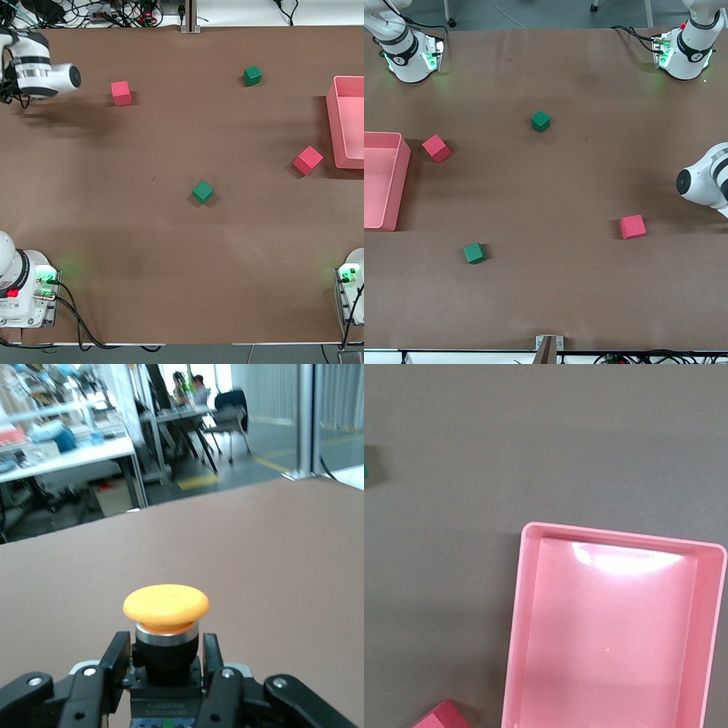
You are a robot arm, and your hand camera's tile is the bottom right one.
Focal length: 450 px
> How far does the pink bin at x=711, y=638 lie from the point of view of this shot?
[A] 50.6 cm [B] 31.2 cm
A
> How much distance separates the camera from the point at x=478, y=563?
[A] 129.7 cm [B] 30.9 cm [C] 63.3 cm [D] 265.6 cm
C
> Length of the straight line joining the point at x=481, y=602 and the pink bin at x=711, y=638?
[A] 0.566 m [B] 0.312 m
B
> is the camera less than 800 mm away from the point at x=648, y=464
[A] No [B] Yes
B
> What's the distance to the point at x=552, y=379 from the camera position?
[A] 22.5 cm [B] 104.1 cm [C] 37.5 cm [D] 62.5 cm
D
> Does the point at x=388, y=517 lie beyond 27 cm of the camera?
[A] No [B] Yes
B
